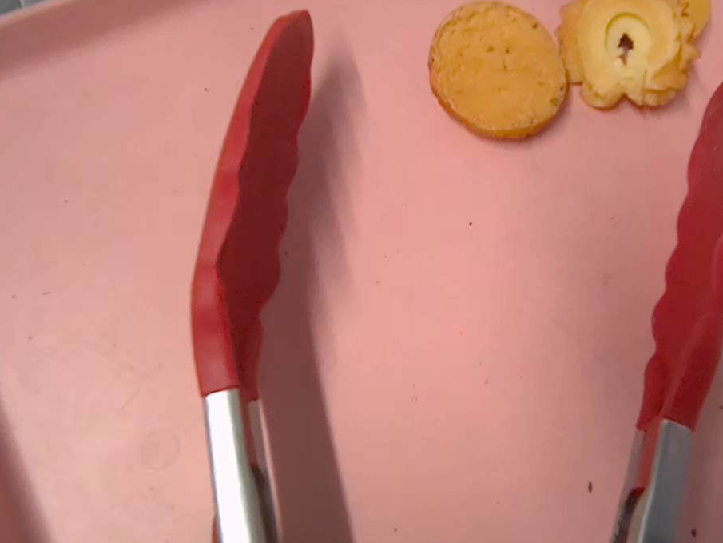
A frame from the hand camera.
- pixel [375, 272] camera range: 14.1 cm
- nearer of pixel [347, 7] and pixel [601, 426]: Pixel [601, 426]
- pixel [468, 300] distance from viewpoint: 13.7 cm
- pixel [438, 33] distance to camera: 15.8 cm
